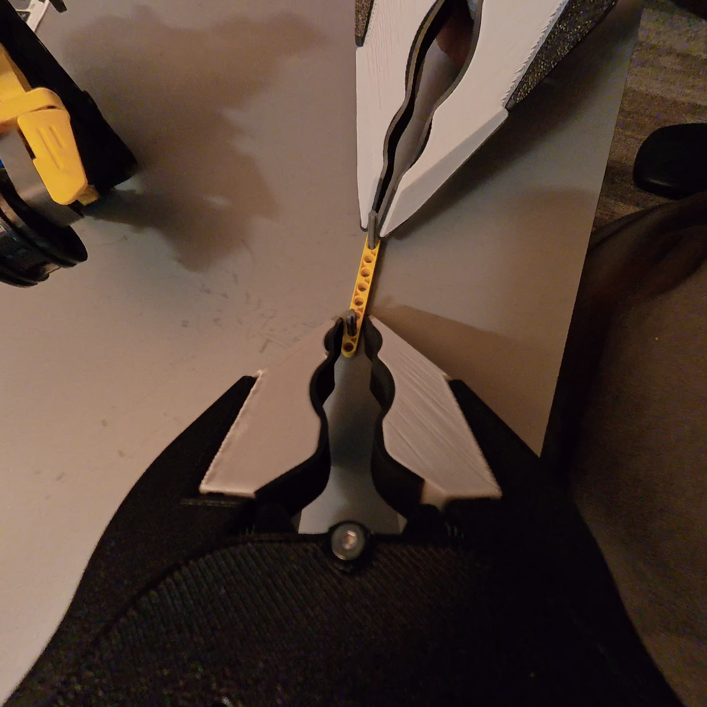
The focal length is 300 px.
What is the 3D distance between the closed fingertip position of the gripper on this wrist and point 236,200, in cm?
10.3

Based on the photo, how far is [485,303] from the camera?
156mm

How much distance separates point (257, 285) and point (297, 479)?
0.121 m

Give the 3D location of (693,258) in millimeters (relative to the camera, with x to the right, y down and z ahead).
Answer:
(167, -46, 145)

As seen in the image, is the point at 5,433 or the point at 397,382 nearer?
the point at 397,382

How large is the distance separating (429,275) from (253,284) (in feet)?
0.313

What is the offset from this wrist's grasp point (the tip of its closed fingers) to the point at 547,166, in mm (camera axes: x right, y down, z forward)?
(113, -95, 21)

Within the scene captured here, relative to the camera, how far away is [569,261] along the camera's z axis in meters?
0.160

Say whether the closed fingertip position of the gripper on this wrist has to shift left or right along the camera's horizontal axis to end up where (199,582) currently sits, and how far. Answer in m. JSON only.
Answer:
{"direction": "left", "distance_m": 0.024}

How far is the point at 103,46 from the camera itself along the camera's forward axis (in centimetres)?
20.1

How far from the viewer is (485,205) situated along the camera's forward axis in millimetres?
169

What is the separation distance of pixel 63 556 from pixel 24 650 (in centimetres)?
3.6

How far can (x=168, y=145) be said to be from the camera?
182mm

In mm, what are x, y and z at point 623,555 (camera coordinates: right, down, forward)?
(108, 80, 118)

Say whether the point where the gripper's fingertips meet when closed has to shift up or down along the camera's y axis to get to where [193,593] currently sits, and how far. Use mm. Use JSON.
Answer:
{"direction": "down", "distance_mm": 51}

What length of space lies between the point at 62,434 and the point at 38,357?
4.4cm

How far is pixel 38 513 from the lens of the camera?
13.7 centimetres

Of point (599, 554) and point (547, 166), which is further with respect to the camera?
point (547, 166)

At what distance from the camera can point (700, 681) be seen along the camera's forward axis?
0.098m

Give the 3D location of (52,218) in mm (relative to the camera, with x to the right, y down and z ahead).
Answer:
(-101, -45, 100)

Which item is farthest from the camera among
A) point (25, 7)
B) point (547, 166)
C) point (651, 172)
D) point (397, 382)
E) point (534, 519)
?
point (651, 172)

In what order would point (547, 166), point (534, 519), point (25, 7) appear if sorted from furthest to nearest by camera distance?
point (25, 7) > point (547, 166) > point (534, 519)

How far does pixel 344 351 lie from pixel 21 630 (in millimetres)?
182

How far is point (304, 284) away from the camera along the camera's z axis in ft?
0.526

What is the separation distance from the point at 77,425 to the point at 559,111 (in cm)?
32.1

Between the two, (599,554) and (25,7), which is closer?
(599,554)

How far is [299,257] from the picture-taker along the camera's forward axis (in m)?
0.164
